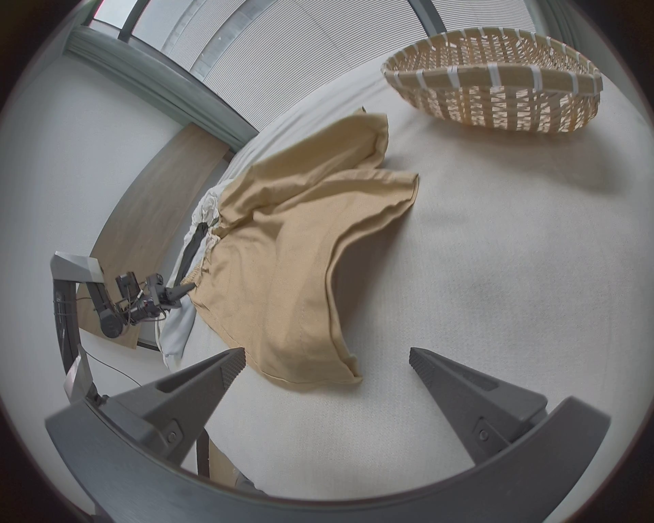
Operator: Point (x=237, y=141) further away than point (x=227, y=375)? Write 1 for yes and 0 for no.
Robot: 1
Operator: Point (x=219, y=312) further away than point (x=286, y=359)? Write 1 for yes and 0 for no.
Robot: 1
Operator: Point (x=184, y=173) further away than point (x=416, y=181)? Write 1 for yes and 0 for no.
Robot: 1
